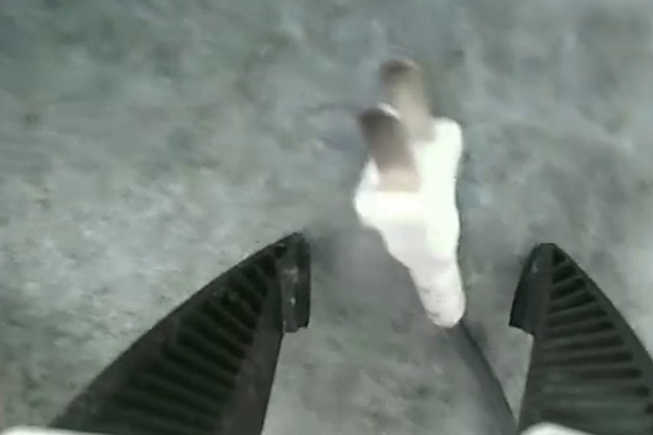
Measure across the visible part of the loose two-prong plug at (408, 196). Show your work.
Physical span ~ 4.0 cm
Edge pixels: (406, 60), (410, 275)
Span in the image = sqrt((410 - 406)**2 + (275 - 60)**2) = 215 px
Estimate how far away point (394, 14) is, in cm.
10.2
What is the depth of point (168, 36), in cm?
10.2
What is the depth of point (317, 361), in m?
0.132
